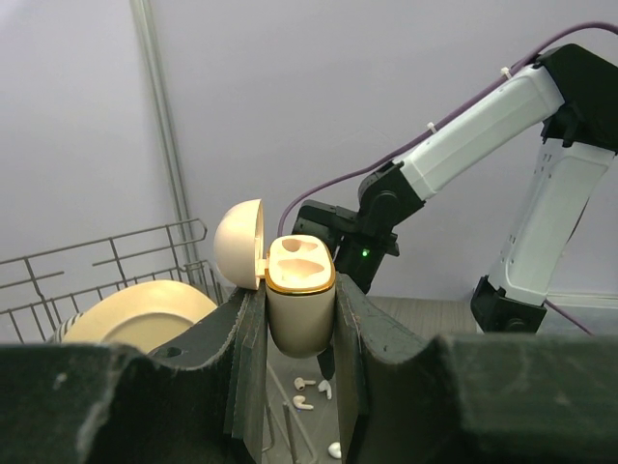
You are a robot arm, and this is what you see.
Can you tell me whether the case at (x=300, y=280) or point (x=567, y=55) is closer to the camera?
The case at (x=300, y=280) is in front.

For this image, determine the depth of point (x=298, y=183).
Roughly 88.5 centimeters from the viewpoint.

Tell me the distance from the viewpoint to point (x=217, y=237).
About 11.8 centimeters from the camera.

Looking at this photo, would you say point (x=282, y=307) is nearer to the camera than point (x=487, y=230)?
Yes

